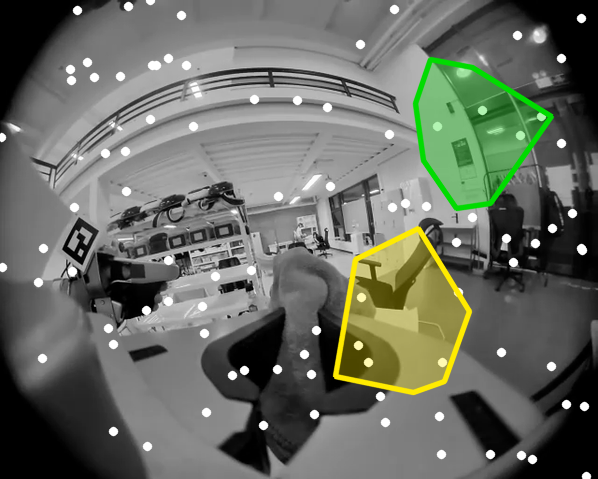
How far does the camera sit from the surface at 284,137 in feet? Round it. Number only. 7
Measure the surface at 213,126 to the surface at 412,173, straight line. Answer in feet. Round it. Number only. 11
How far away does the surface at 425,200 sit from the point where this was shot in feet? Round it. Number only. 7
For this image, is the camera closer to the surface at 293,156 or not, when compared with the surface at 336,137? No
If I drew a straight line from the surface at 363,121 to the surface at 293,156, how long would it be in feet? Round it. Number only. 5
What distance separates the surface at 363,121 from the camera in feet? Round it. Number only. 5
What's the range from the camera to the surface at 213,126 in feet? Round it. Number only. 4
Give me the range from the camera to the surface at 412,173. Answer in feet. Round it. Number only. 8
